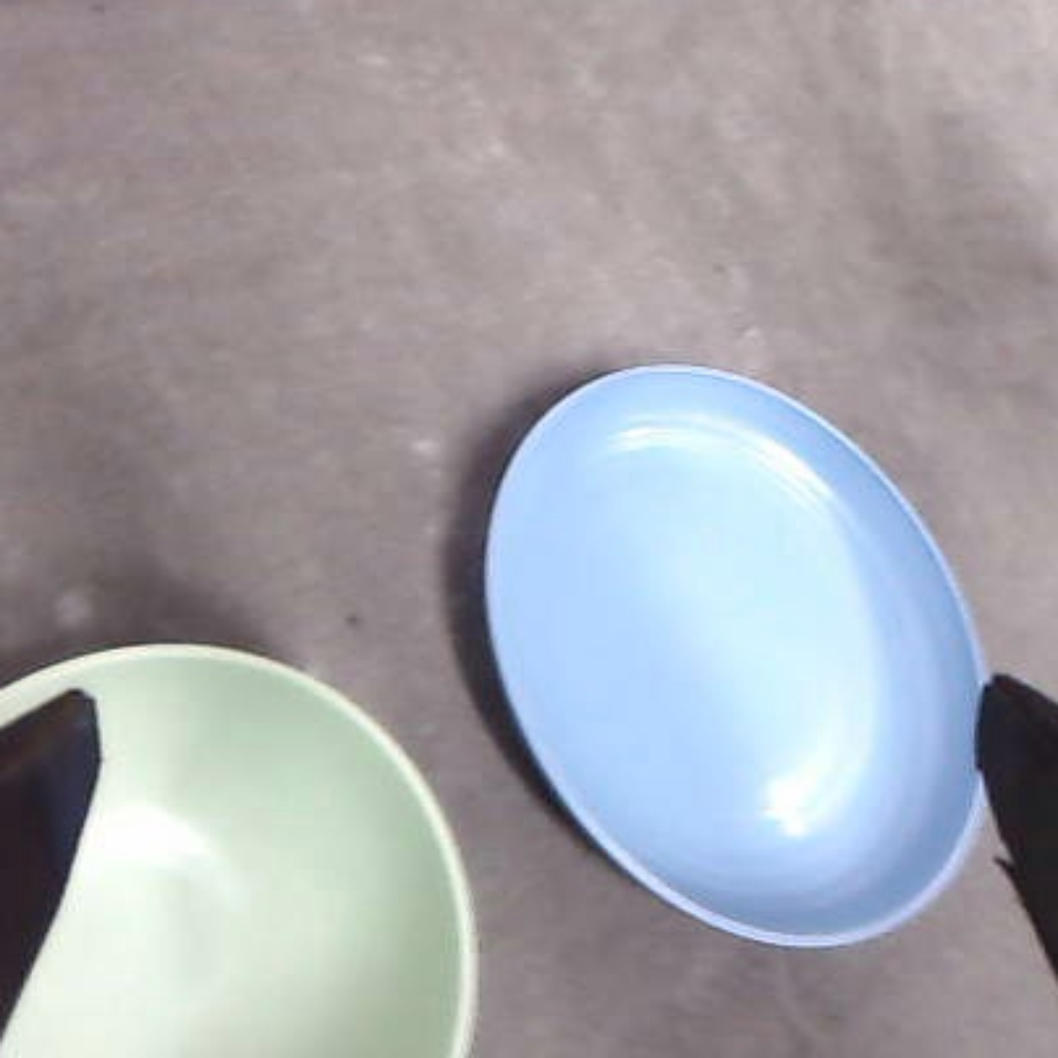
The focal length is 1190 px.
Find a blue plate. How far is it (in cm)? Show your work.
Location: (737, 650)
Opposite edges: (577, 393), (901, 920)
Span in pixels = sqrt((901 - 577)^2 + (920 - 393)^2) = 619 px
Real span: about 19.7 cm
Depth = focal length * real span / span in pixels = 1190 * 19.7 / 619 = 37.9 cm
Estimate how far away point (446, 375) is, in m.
0.425
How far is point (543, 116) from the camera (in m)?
0.514
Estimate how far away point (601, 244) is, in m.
0.493
